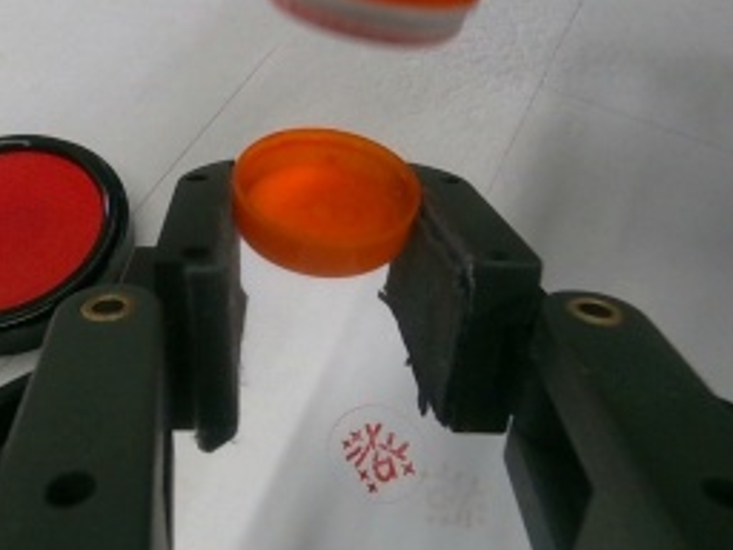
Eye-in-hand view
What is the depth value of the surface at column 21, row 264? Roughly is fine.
From the viewpoint of this photo, the surface at column 21, row 264 is 6 in away.

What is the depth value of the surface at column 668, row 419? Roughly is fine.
From the viewpoint of this photo, the surface at column 668, row 419 is 3 in away.

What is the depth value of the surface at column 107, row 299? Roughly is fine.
From the viewpoint of this photo, the surface at column 107, row 299 is 3 in away.

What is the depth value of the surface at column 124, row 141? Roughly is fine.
From the viewpoint of this photo, the surface at column 124, row 141 is 8 in away.

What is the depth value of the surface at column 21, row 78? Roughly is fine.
From the viewpoint of this photo, the surface at column 21, row 78 is 8 in away.

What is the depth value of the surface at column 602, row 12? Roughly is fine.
From the viewpoint of this photo, the surface at column 602, row 12 is 10 in away.

